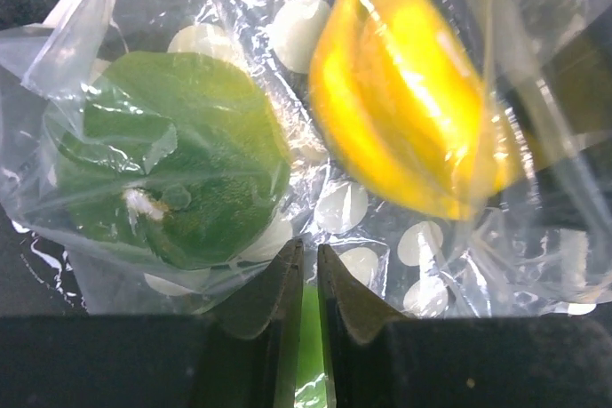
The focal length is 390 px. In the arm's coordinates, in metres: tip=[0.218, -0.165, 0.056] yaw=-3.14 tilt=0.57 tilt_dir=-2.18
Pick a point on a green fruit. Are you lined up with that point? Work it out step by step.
Green fruit: pixel (173, 169)
Spot straight below the gripper: (284, 214)
Offset right in the image ≈ -0.045 m
Offset up in the image ≈ 0.039 m
Image right, in the arm's axes = (cos(yaw), sin(yaw)) = (cos(-3.14), sin(-3.14)) = (-1.000, -0.002)
Image up, in the arm's axes = (-sin(yaw), cos(yaw)) = (0.002, -1.000)
Move = offset right × image right + offset up × image up = -0.045 × (-1.000, -0.002) + 0.039 × (0.002, -1.000) = (0.045, -0.039) m
Goal = tip + move = (0.218, -0.165) + (0.045, -0.039) = (0.263, -0.204) m
Distance to move = √(0.045² + (-0.039)²) = 0.060 m
Lined up (within 0.02 m)? 0.060 ≥ 0.02, so no
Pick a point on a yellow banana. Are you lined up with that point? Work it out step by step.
Yellow banana: pixel (419, 142)
Spot straight below the gripper: (284, 214)
Offset right in the image ≈ 0.034 m
Offset up in the image ≈ 0.043 m
Image right, in the arm's axes = (cos(yaw), sin(yaw)) = (cos(-3.14), sin(-3.14)) = (-1.000, -0.002)
Image up, in the arm's axes = (-sin(yaw), cos(yaw)) = (0.002, -1.000)
Move = offset right × image right + offset up × image up = 0.034 × (-1.000, -0.002) + 0.043 × (0.002, -1.000) = (-0.034, -0.043) m
Goal = tip + move = (0.218, -0.165) + (-0.034, -0.043) = (0.184, -0.208) m
Distance to move = √((-0.034)² + (-0.043)²) = 0.055 m
Lined up (within 0.02 m)? 0.055 ≥ 0.02, so no
